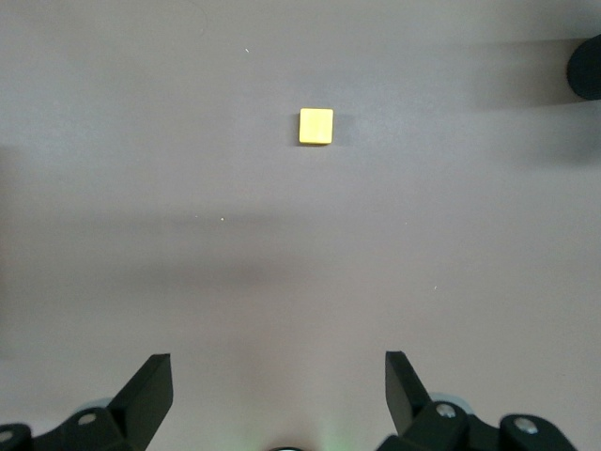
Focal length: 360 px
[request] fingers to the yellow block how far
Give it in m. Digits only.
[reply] 0.440
